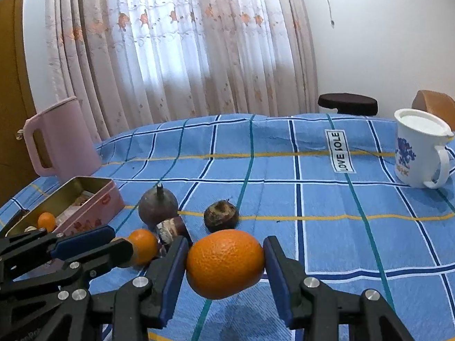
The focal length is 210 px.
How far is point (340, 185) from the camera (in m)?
0.260
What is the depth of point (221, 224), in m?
0.226
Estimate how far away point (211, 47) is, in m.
1.240
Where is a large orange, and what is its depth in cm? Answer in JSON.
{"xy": [226, 261], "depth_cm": 9.9}
